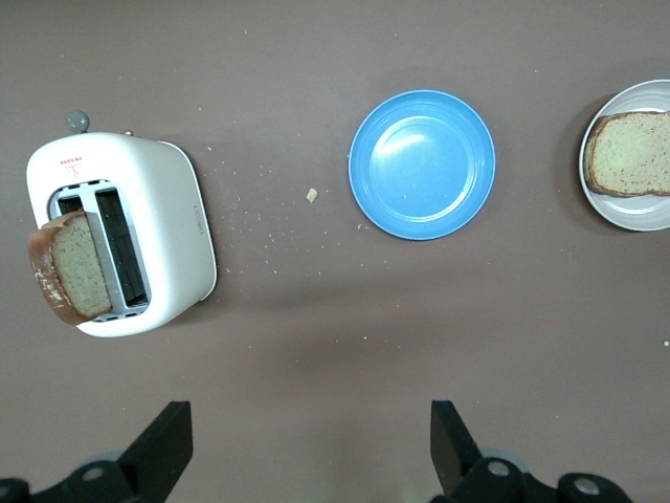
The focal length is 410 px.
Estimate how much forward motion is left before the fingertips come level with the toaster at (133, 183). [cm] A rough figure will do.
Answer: 27 centimeters more.
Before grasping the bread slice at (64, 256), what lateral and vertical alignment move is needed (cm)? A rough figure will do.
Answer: 25 centimeters to the left and 4 centimeters up.
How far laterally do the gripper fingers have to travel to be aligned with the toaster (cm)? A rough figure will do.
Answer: That's 20 centimeters to the left.
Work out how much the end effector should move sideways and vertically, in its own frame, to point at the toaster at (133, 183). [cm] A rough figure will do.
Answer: You'd move 20 centimeters to the left and 11 centimeters up.
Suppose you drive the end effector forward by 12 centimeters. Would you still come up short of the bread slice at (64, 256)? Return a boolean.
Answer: true
